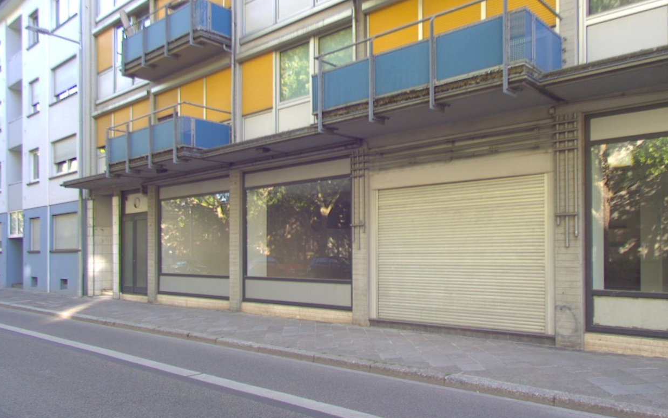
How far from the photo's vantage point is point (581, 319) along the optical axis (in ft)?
25.1

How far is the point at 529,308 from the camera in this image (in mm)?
8264

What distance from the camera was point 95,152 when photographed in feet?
61.9

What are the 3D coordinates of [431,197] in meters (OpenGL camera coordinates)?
(1.73, 0.19, -9.61)

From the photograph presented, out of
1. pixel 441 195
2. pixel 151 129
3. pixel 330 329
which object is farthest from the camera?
pixel 151 129

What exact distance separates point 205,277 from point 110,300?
16.9 feet

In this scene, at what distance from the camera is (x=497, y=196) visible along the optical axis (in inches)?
345

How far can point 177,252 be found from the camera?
16307 millimetres

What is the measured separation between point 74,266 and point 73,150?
4.11 meters

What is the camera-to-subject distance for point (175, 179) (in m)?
15.0

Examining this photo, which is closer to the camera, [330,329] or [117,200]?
[330,329]

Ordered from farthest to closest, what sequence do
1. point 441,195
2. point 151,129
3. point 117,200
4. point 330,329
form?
point 117,200 → point 151,129 → point 330,329 → point 441,195

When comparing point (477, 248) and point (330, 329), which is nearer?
point (477, 248)

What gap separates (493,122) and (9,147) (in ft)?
78.5

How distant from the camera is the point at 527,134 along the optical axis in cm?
824

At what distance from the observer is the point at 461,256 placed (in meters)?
9.14

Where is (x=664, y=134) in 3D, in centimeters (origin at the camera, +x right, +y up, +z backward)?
(443, 97, -724)

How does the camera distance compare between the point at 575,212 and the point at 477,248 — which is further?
the point at 477,248

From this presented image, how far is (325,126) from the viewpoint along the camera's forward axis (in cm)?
954

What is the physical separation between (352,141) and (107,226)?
463 inches

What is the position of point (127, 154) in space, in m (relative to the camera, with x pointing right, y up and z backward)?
(-5.30, 1.34, -14.07)

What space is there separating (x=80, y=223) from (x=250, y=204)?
8.49 metres

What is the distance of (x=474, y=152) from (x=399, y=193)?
5.46ft
